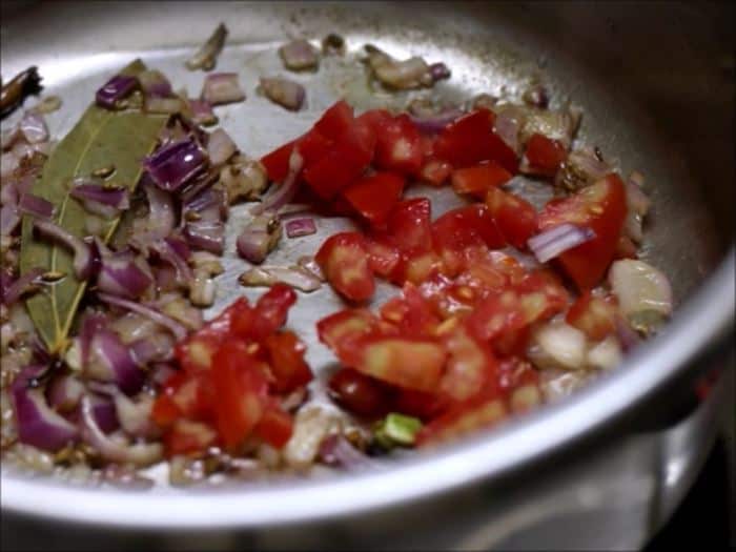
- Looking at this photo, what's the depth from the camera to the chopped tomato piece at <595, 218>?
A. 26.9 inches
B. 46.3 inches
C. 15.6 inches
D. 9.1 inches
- C
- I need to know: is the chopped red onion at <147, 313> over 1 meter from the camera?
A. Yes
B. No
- B
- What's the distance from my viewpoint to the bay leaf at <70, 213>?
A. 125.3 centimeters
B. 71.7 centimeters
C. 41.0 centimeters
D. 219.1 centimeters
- C
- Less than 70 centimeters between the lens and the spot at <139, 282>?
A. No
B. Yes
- B
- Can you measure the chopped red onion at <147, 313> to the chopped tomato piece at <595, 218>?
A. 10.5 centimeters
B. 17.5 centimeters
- A
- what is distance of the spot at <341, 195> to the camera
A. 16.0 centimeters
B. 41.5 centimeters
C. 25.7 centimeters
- B
